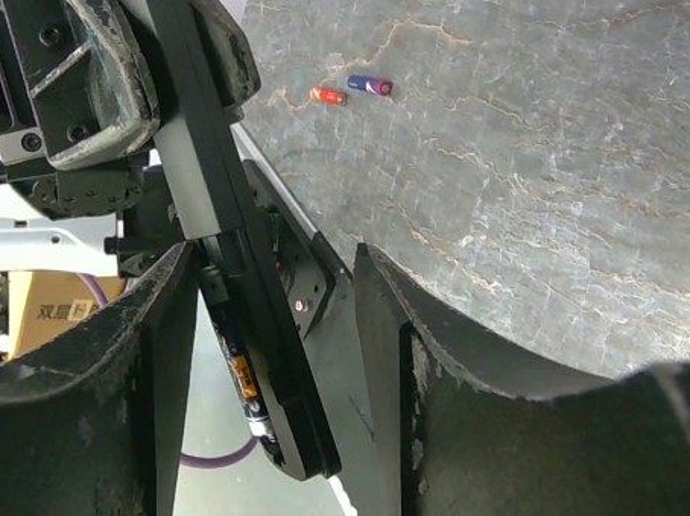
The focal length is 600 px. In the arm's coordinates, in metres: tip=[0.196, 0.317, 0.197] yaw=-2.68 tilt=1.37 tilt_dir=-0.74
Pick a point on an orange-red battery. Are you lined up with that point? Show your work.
Orange-red battery: pixel (322, 94)
Spot straight below the gripper: (676, 284)
Offset right in the picture ≈ -0.245 m
Offset up in the picture ≈ 0.179 m
Picture right, in the arm's axes = (cos(yaw), sin(yaw)) = (cos(-2.68), sin(-2.68)) = (-0.895, -0.445)
Picture up, in the arm's axes = (-sin(yaw), cos(yaw)) = (0.445, -0.895)
Move = offset right × picture right + offset up × picture up = -0.245 × (-0.895, -0.445) + 0.179 × (0.445, -0.895) = (0.299, -0.051) m
New position = tip + move = (0.196, 0.317) + (0.299, -0.051) = (0.495, 0.266) m
Distance to move = √(0.299² + (-0.051)²) = 0.303 m
Lined up (within 0.02 m)? 0.303 ≥ 0.02, so no
